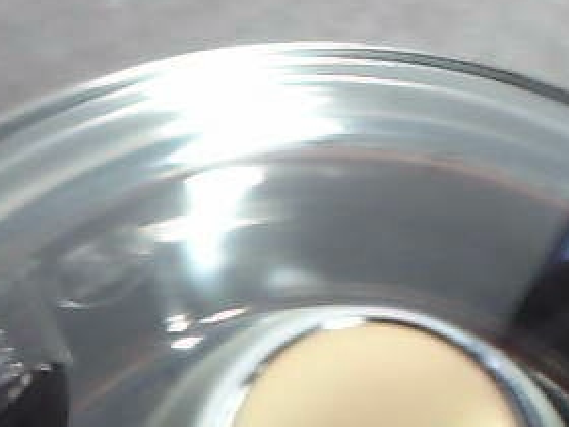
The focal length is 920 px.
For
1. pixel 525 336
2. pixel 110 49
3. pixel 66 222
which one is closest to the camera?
pixel 66 222

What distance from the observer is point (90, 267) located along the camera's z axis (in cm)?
22.0

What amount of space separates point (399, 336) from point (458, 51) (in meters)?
0.30

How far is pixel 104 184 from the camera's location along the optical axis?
21.5 cm

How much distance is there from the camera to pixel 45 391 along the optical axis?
0.414 ft

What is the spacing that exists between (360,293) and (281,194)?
0.113 feet

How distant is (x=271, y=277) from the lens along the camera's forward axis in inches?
9.35

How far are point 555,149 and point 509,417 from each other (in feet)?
0.38

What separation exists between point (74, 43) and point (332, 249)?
221 mm

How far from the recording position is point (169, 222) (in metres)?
0.23

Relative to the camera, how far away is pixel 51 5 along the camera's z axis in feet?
1.40

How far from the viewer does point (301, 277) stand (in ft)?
0.79

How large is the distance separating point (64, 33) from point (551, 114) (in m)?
0.26

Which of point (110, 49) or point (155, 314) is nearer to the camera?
point (155, 314)

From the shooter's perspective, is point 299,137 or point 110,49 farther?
point 110,49

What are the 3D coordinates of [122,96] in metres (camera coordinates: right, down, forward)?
(-0.038, -0.028, 0.222)

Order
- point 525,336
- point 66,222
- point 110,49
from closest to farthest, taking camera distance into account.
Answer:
point 66,222, point 525,336, point 110,49

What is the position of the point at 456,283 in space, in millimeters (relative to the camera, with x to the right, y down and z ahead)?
(45, 19, 241)

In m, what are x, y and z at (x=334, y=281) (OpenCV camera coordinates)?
(0.013, 0.018, 0.241)

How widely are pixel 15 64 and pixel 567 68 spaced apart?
0.793 feet

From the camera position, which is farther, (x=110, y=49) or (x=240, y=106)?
(x=110, y=49)

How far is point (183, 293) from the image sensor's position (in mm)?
233

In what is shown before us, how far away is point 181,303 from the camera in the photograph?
23.3 cm
